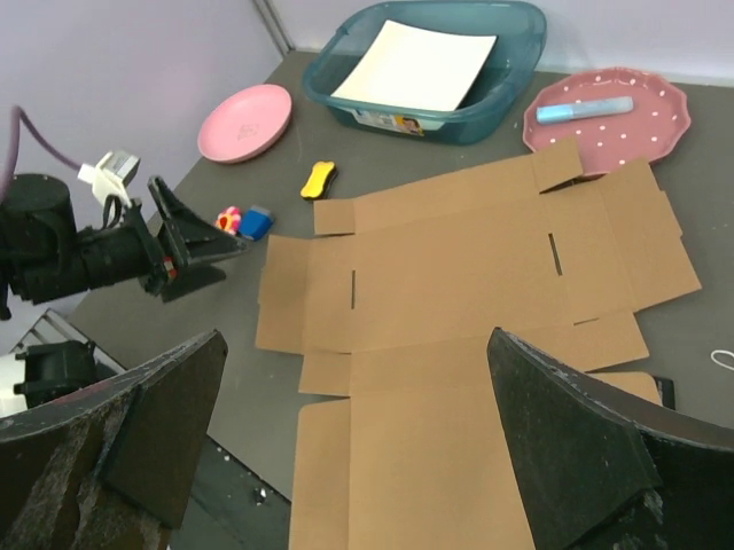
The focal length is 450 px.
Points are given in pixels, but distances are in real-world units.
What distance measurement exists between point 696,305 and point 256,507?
20.29 inches

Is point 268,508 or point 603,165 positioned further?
point 603,165

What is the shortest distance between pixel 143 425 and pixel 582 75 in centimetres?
71.9

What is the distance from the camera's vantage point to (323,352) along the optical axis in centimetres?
57.0

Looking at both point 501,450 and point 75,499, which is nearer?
point 75,499

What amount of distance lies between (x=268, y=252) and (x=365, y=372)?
22.8 cm

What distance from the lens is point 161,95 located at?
0.831 metres

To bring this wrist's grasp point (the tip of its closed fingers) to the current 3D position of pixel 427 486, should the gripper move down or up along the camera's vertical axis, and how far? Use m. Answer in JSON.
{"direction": "down", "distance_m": 0.188}

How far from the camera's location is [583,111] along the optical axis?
0.600 metres

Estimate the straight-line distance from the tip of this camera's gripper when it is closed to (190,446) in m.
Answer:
0.058

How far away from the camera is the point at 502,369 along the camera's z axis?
0.136m

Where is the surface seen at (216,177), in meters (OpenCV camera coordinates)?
(-0.280, -0.189, 0.832)

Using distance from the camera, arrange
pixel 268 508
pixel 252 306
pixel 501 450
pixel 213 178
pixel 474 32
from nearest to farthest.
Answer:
pixel 501 450 < pixel 268 508 < pixel 252 306 < pixel 474 32 < pixel 213 178

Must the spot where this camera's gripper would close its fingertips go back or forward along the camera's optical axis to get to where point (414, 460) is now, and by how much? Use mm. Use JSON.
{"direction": "forward", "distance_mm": 317}

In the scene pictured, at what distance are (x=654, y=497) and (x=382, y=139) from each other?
0.717 meters

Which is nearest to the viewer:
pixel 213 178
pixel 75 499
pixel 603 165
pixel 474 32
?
pixel 75 499

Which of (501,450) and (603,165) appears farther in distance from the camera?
(603,165)

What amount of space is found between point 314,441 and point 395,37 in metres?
0.672

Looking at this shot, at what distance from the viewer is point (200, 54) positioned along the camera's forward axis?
34.08 inches

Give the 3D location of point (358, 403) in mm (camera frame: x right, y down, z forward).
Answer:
(-10, 144, 518)

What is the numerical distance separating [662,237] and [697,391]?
0.545 ft

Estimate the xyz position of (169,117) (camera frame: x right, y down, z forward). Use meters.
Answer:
(-0.379, -0.310, 0.854)

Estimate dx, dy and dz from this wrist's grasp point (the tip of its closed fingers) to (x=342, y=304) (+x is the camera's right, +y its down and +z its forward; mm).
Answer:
(-29, 13, 449)

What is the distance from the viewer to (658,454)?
0.066 metres

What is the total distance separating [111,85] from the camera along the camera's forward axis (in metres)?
0.761

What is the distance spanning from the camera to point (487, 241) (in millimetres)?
574

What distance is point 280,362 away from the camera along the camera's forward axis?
1.916ft
